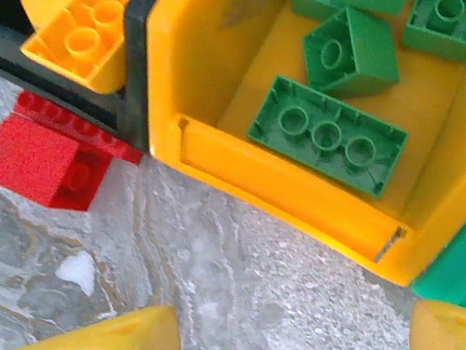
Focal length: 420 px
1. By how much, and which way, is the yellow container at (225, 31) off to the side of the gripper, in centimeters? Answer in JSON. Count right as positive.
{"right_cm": -2.7}
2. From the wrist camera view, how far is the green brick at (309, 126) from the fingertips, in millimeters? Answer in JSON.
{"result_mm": 107}
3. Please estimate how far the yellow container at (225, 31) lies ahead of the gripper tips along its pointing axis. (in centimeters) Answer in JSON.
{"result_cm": 11.0}
